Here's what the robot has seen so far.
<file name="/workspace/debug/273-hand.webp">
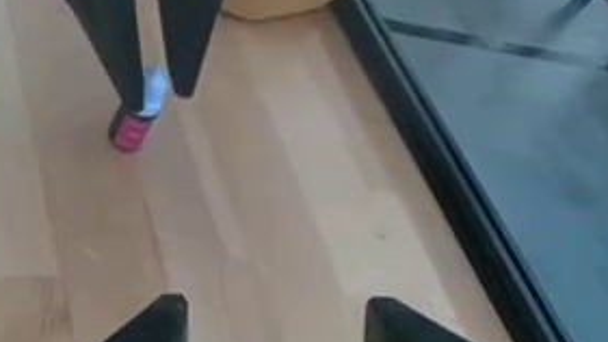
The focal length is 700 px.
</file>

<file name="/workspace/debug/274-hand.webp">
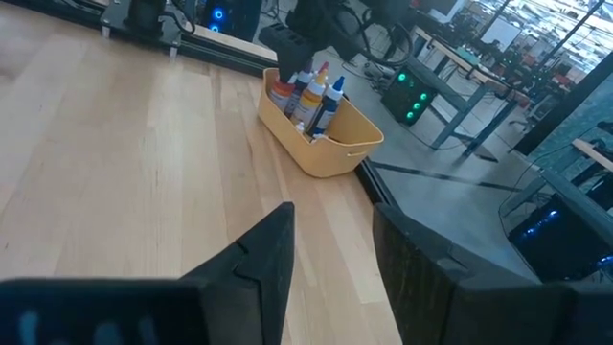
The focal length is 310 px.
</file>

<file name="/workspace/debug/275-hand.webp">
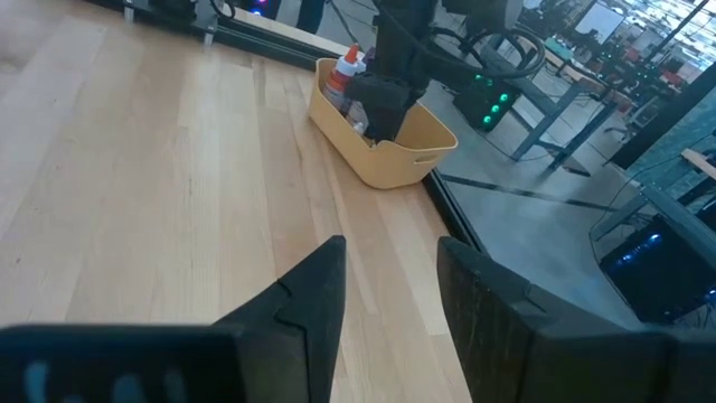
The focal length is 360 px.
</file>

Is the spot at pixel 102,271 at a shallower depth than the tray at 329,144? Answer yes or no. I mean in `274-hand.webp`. yes
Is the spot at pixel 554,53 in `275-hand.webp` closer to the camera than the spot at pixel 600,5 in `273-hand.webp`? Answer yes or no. yes
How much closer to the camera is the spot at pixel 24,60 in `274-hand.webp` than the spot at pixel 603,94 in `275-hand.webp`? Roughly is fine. 271cm
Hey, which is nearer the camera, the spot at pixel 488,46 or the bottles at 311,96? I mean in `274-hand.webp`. the bottles at 311,96
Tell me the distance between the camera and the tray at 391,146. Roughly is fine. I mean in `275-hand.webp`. 43cm
